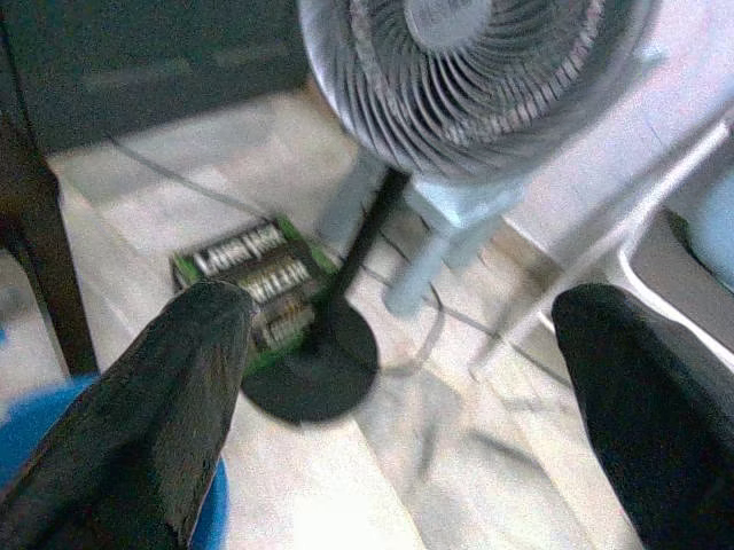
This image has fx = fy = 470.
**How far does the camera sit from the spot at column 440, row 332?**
101.2 centimetres

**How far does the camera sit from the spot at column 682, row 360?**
6.8 centimetres

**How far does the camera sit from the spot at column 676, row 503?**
6.6 centimetres

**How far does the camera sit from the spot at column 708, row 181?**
84.0 centimetres

